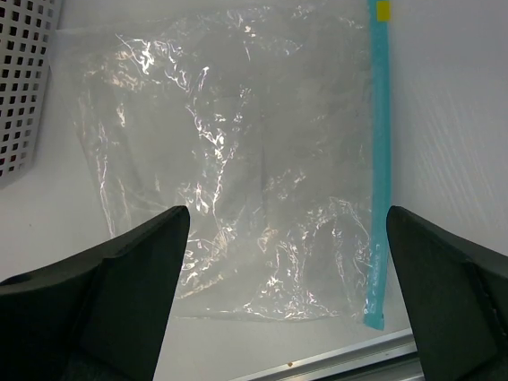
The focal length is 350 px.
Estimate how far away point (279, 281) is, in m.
0.311
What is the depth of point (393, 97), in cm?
27.3
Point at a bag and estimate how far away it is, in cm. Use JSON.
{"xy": [225, 130], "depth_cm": 29.8}
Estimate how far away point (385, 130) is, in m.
0.278
